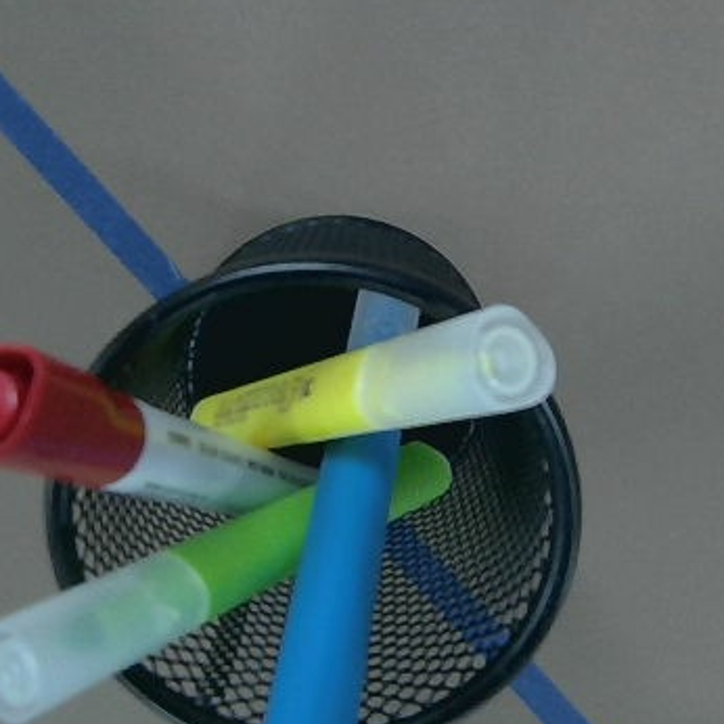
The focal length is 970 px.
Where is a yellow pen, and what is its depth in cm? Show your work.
Pixel: (390, 386)
Edge pixels: (364, 348), (386, 430)
Apparent size = sqrt((386 - 364)**2 + (430 - 348)**2) = 85 px
True size ~ 1.5 cm
Depth = focal length * true size / apparent size = 970 * 1.5 / 85 = 17.1 cm
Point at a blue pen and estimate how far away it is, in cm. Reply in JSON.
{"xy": [329, 626], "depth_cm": 15.9}
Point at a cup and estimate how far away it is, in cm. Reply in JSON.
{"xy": [545, 511], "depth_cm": 17.1}
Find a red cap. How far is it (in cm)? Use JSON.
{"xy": [34, 415], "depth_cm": 12.2}
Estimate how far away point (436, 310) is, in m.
0.160
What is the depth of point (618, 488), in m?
0.262
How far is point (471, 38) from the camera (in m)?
0.239
